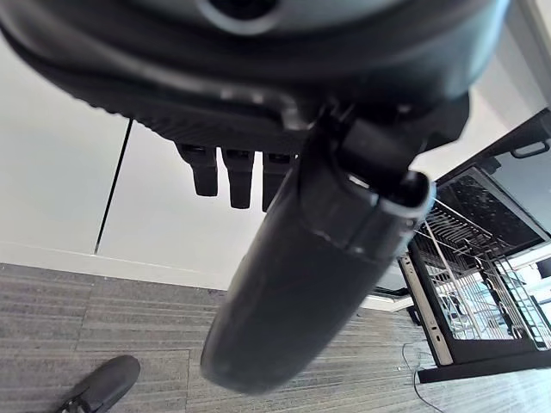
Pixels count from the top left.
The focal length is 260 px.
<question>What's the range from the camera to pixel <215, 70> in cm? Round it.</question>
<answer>4</answer>
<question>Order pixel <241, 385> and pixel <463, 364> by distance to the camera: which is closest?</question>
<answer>pixel <241, 385></answer>
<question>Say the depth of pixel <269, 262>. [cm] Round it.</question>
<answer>6</answer>
